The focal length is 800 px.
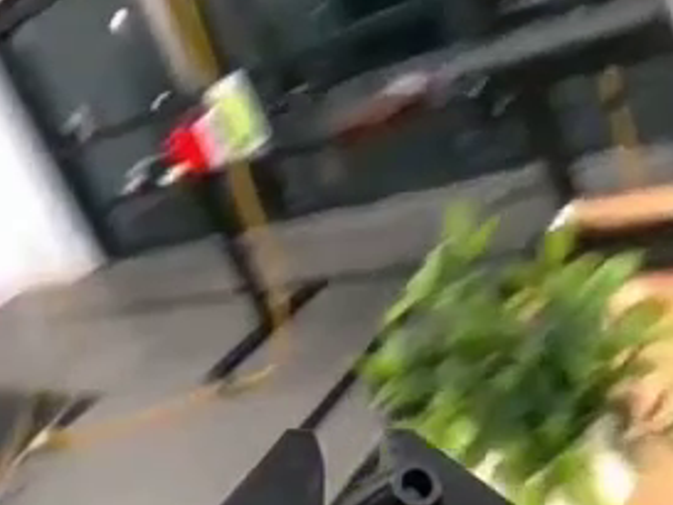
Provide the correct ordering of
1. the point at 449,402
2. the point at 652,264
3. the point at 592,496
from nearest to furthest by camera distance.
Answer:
1. the point at 592,496
2. the point at 449,402
3. the point at 652,264

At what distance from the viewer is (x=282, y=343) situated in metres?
3.124

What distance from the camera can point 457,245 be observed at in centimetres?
43.2

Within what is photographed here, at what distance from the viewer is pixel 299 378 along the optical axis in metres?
2.784

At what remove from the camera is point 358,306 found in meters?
3.164

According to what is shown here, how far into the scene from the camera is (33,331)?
4.732 meters

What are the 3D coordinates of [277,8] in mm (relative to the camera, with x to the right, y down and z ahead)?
(-284, -1122, 3808)

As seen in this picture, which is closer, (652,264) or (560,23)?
(652,264)

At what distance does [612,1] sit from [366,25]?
107.99 inches

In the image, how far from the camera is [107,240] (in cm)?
513.8

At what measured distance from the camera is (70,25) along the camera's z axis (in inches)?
175.97

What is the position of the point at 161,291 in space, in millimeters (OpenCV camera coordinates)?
(-975, 221, 4373)

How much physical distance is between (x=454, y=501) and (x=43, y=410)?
378.1 centimetres

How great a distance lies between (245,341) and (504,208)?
1225 mm

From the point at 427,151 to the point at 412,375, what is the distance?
3.412m

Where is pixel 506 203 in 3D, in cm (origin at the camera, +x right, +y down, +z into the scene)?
(71.1, -20.0, 347.7)

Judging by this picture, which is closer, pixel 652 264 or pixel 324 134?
pixel 652 264

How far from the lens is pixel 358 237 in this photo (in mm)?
3860

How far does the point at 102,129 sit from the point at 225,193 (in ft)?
6.230

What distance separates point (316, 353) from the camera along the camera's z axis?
2.920 m

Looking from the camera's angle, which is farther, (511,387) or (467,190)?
(467,190)

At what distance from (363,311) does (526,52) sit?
6.989ft

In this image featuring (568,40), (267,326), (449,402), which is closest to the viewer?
(449,402)
